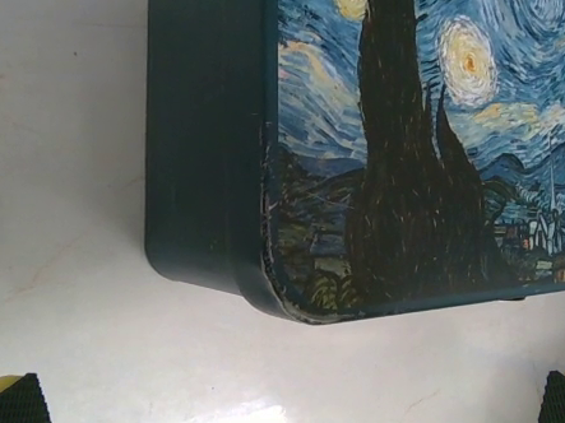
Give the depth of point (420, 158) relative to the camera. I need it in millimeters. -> 115 mm.
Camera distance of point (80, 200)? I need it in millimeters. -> 145 mm.
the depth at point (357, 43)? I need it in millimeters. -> 106 mm.
